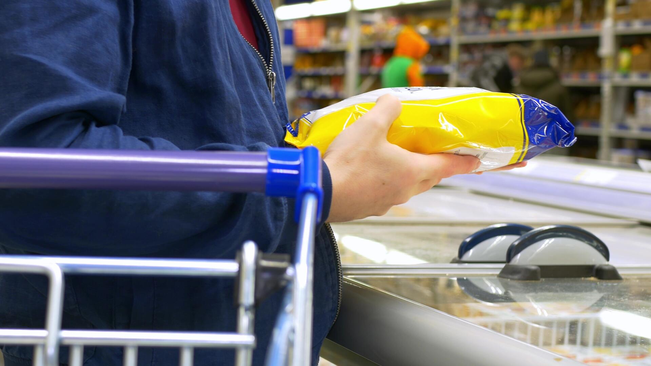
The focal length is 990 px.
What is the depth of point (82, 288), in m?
0.956
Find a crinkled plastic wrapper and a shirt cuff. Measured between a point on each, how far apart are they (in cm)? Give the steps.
Crinkled plastic wrapper: pixel (449, 124), depth: about 103.9 cm
Shirt cuff: pixel (326, 191), depth: about 89.6 cm
Offset in the image plane: about 14.6 cm
Depth offset = 103.9 - 89.6 = 14.3 cm
Straight-line distance = sqrt(offset in the image plane^2 + depth offset^2) = sqrt(14.6^2 + 14.3^2) = 20.4 cm
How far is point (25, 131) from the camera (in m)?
0.830
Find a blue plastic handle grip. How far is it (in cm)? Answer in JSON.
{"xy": [295, 175], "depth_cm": 75.1}
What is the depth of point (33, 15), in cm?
82.7
